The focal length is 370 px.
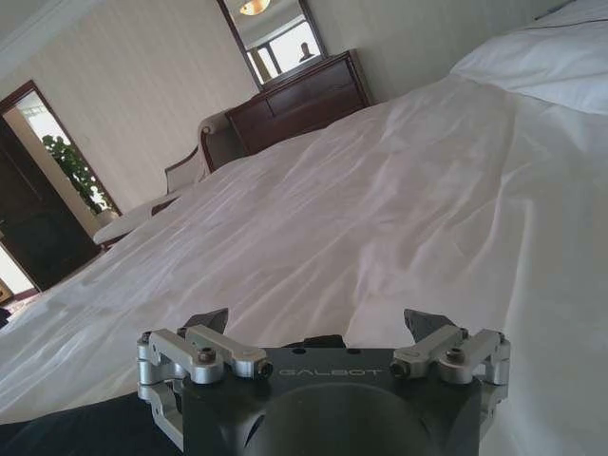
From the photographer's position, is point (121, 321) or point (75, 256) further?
point (75, 256)

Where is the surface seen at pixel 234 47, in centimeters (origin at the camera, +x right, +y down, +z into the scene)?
(-59.4, -168.4, 337.5)

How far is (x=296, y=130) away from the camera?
3110mm

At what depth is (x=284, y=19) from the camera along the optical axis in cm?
316.1

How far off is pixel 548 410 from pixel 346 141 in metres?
0.927

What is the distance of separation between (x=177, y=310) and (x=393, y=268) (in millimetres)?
318

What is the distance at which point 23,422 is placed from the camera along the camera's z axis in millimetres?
441

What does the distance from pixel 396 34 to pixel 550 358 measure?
335.7 cm

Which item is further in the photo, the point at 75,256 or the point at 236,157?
the point at 75,256

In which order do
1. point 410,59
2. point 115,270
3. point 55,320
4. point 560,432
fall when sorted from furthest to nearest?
point 410,59
point 115,270
point 55,320
point 560,432

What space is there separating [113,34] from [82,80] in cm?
63.8

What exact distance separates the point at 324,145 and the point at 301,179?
0.288 meters

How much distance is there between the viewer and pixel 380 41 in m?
3.091

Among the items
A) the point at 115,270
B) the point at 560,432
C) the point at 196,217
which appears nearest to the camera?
the point at 560,432

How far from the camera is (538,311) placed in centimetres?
25.3

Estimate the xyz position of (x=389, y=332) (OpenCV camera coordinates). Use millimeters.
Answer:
(74, 83, 306)

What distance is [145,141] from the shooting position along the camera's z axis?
4.012 m

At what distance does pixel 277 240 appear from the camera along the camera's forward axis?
1.959ft

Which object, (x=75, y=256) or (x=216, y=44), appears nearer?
(x=216, y=44)

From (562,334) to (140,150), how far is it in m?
4.401

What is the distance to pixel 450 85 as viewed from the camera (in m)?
1.104

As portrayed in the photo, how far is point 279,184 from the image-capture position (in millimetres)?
929

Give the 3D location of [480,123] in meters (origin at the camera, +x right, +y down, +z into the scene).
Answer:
(0.332, -0.200, 0.680)
